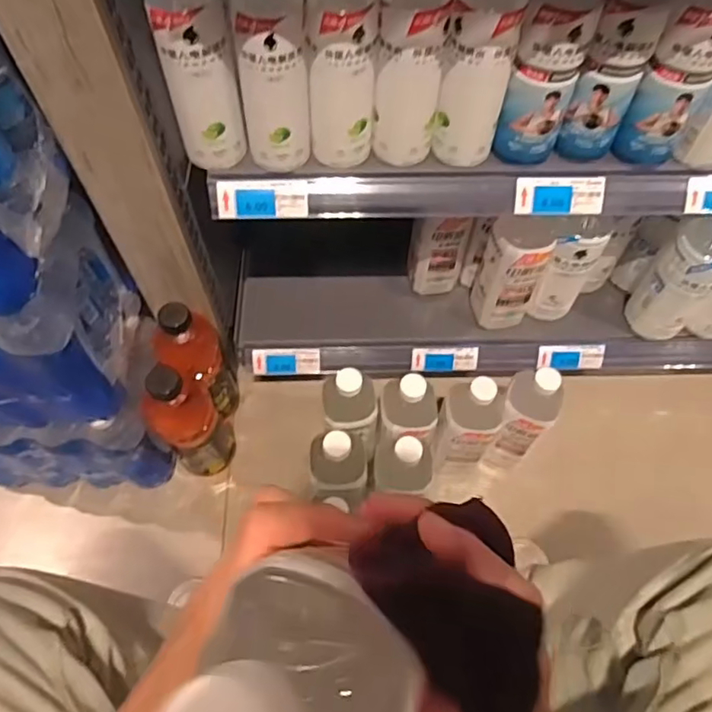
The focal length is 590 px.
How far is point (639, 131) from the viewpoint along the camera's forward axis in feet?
2.027

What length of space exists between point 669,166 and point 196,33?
1.726 feet

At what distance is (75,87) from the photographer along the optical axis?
0.487 metres

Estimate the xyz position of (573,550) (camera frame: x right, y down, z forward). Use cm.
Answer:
(28.6, 25.5, 78.8)

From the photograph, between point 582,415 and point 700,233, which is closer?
point 700,233

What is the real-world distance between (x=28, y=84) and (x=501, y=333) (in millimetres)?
662

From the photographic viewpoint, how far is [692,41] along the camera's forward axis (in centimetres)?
53.4

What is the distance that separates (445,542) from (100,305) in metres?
0.571

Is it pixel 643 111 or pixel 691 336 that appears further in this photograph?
pixel 691 336

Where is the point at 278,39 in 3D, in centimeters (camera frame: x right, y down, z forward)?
(-6.9, -28.1, 51.0)

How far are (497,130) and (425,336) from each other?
0.346 metres

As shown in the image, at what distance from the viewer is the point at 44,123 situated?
20.47 inches

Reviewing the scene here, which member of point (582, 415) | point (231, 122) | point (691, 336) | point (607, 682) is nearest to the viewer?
point (607, 682)

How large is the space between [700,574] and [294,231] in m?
0.759

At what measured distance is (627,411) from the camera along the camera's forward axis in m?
0.996

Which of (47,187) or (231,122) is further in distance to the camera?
(231,122)

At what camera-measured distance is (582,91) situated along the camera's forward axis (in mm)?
589

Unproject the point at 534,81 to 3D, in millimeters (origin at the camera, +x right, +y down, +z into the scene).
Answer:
(174, -269, 565)

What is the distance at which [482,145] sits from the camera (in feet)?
2.058

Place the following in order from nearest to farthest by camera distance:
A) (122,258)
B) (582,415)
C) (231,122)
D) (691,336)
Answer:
(231,122) < (122,258) < (691,336) < (582,415)

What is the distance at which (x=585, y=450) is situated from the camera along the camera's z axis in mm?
1014

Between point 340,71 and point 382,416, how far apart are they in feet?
1.343

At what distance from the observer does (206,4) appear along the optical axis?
50.1cm
